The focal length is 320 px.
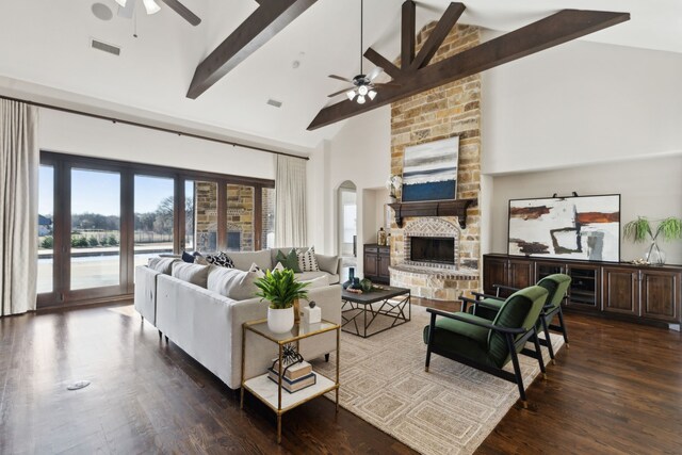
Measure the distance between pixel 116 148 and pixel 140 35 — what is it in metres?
1.90

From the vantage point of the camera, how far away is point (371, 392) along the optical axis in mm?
2461

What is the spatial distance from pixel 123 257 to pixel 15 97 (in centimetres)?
268

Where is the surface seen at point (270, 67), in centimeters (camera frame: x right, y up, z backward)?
(-125, 282, -558)

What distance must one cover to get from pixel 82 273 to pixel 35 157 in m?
1.85

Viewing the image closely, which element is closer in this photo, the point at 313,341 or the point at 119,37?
the point at 313,341

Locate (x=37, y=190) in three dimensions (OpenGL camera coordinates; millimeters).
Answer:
(-4458, 548, -4645)

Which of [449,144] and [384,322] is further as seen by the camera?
[449,144]

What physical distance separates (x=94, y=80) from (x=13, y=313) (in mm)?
3504

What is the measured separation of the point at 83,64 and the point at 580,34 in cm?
636

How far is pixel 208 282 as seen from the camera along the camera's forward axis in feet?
9.58

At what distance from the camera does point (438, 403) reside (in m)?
2.32

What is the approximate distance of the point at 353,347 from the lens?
10.9 ft

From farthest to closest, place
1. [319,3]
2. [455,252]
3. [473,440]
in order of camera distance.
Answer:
[455,252]
[319,3]
[473,440]

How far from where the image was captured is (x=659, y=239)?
4324mm

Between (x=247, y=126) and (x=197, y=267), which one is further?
(x=247, y=126)

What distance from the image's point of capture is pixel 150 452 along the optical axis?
1812mm

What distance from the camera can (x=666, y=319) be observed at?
3955mm

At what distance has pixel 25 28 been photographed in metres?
3.84

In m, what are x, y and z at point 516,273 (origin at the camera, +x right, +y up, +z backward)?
(2.89, -0.75, -5.20)

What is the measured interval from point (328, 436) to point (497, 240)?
4964 millimetres

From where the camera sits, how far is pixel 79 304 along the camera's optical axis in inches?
197

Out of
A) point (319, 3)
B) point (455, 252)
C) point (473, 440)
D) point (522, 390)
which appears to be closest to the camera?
point (473, 440)
